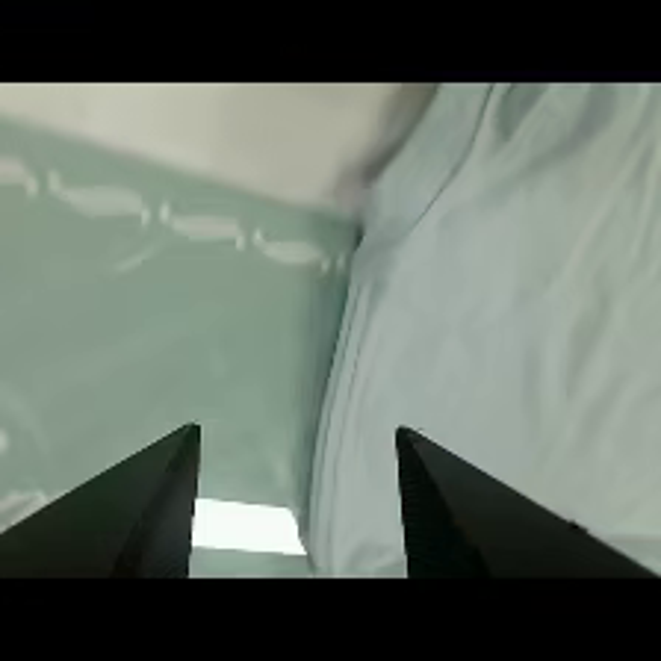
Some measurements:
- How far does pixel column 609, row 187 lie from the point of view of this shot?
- 33.2 cm, roughly.
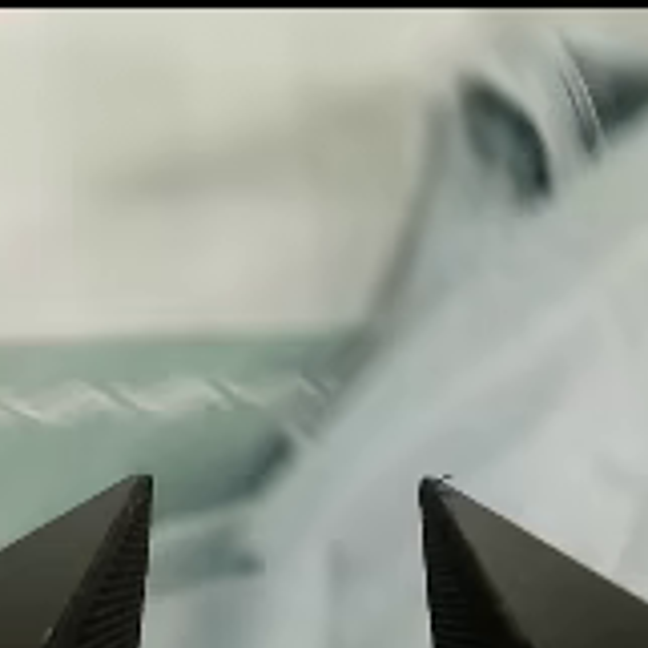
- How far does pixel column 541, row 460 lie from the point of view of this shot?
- 37.3 cm, roughly.
